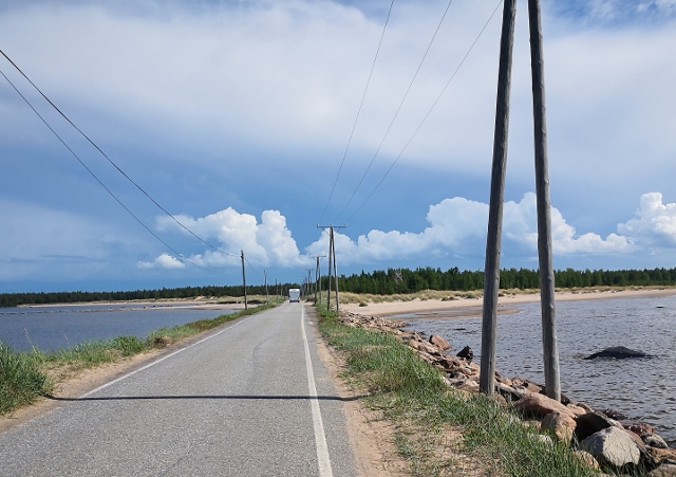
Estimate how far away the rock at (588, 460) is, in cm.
633.6
